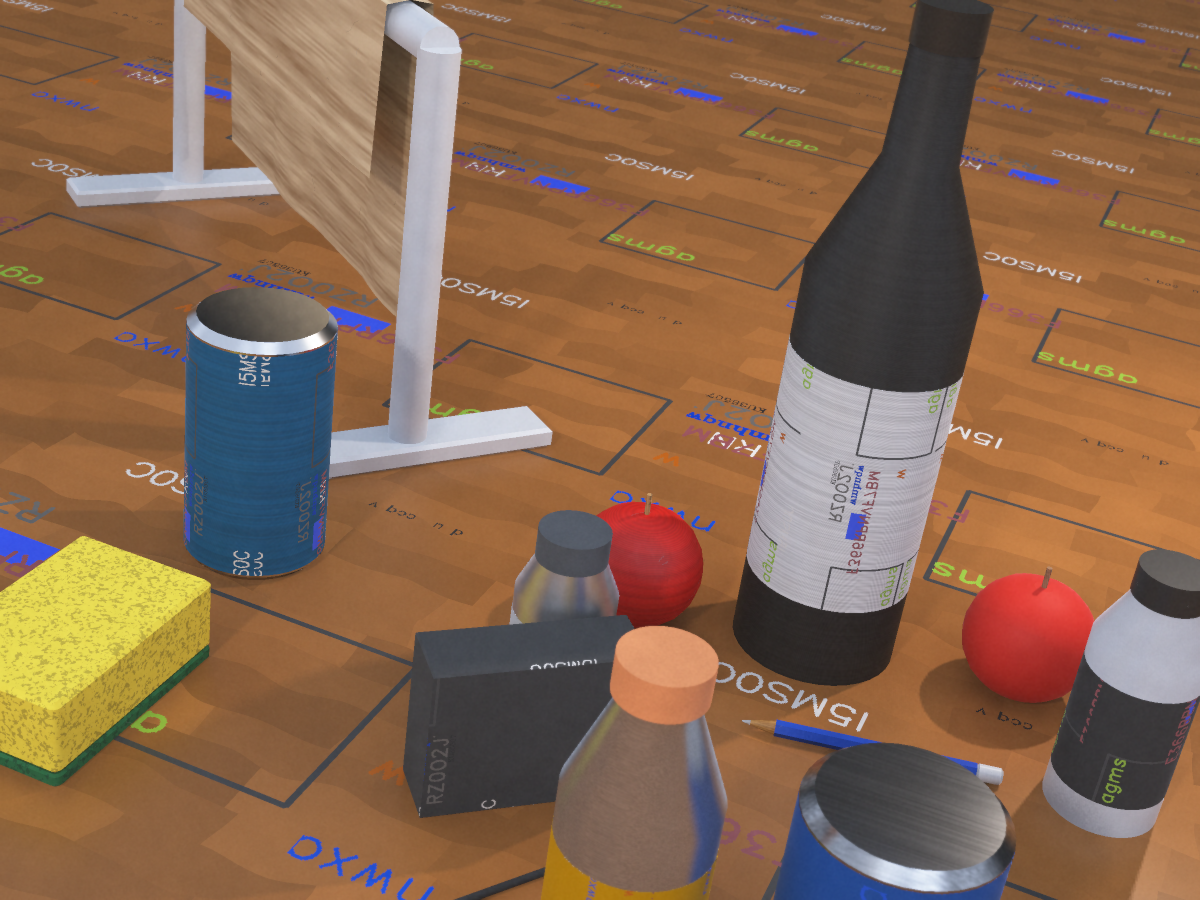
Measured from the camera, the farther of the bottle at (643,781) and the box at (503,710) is the box.
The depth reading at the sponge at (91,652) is 66 cm.
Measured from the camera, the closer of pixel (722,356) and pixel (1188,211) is pixel (722,356).
